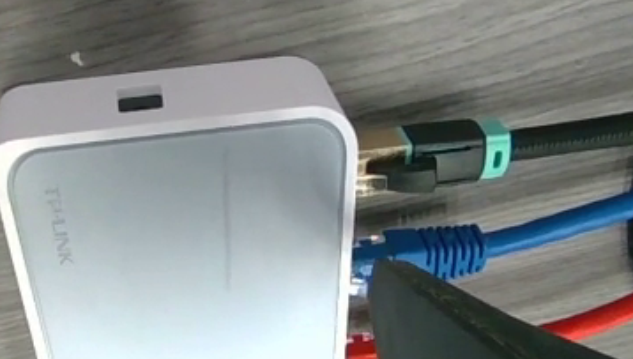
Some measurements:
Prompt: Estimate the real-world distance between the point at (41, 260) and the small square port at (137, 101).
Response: About 36 millimetres.

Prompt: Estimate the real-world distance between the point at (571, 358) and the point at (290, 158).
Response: About 61 millimetres.

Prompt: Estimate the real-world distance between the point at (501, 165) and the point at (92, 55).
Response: About 89 millimetres.

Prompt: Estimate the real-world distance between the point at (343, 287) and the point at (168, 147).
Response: About 51 millimetres.

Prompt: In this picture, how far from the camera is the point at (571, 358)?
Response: About 100 millimetres.

